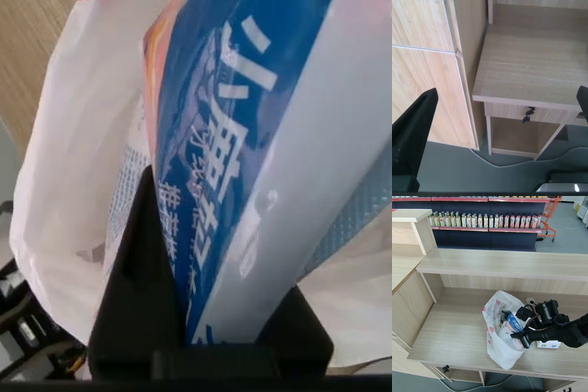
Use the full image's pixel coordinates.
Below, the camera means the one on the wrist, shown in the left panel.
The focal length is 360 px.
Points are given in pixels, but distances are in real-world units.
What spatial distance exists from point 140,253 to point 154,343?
2.1 centimetres

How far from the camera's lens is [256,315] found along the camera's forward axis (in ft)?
0.20

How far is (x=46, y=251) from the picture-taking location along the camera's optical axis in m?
0.16

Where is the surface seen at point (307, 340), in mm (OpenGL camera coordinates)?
(20, -27, -68)

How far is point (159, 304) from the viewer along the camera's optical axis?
0.226 feet

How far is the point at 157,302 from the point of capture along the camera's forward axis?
69mm

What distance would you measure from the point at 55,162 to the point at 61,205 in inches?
0.92

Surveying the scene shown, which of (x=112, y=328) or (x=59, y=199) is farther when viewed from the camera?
(x=59, y=199)

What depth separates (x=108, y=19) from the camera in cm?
14.4

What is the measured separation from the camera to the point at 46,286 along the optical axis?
0.15 meters

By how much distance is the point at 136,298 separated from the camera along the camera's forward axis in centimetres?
7.0

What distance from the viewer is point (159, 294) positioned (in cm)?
7.1

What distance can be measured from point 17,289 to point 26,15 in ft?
2.26

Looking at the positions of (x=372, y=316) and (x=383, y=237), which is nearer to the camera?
(x=372, y=316)

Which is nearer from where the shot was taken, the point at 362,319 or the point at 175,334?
the point at 175,334

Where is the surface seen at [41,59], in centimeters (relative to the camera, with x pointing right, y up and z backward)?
(-11.3, 10.0, -24.7)

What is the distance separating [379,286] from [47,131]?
6.32 inches
